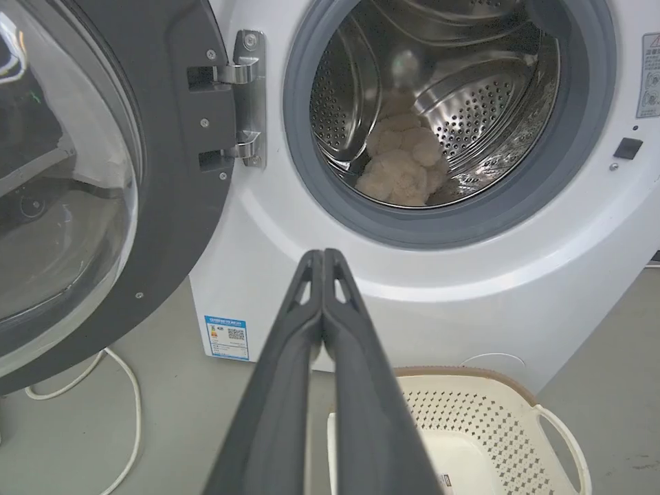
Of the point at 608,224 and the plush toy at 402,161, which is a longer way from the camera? It's the plush toy at 402,161.
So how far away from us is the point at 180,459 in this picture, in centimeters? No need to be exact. Somewhere near 50 cm.
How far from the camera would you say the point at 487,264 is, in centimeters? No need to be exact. About 46 cm from the camera.
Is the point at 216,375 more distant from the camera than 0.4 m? Yep
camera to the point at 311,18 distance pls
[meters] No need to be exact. Close to 0.33 m.
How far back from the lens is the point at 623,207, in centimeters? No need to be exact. Roughly 39 cm from the viewpoint.
